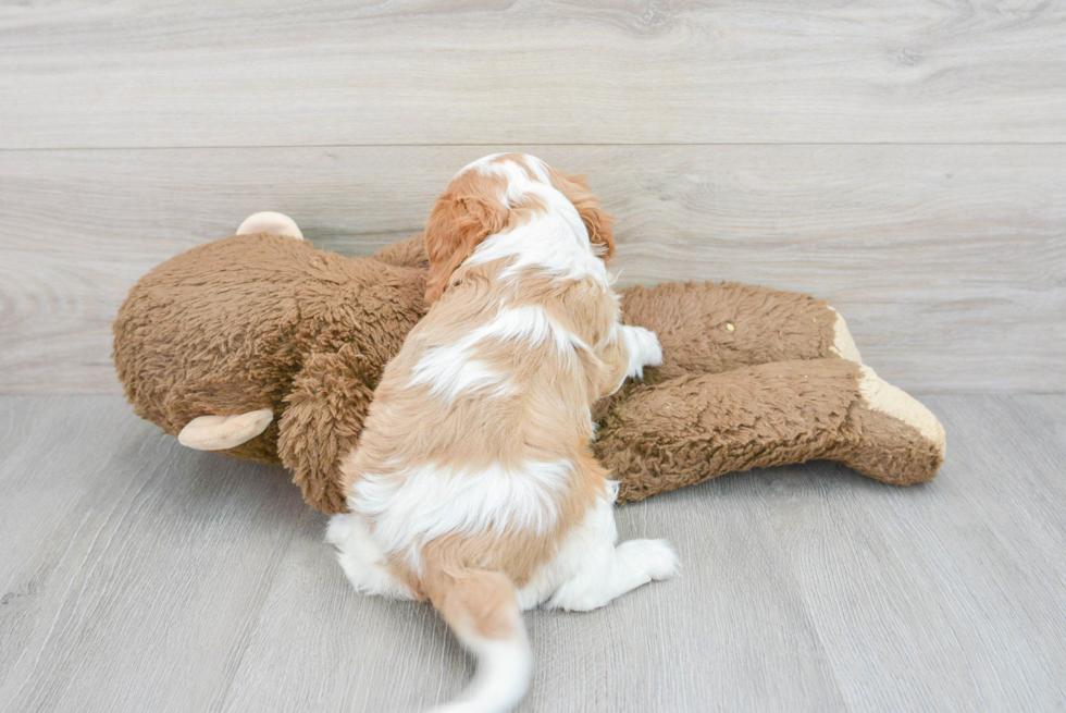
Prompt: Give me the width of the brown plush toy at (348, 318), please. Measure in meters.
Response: 0.172 meters wide.

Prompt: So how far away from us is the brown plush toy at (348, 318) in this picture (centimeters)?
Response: It's roughly 60.0 centimeters from the lens.

